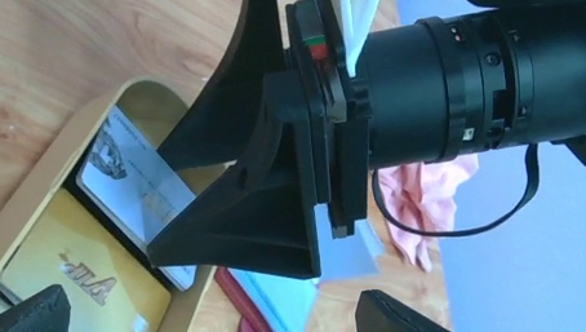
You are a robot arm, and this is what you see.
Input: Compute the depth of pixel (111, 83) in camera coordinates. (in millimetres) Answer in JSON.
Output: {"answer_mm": 324}
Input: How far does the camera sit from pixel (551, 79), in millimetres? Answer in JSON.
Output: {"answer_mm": 223}
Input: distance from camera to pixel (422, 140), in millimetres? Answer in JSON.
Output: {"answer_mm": 227}
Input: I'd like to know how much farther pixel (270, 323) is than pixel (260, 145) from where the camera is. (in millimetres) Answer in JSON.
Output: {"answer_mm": 187}
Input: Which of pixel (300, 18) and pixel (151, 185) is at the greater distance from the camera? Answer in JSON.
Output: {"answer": "pixel (151, 185)"}
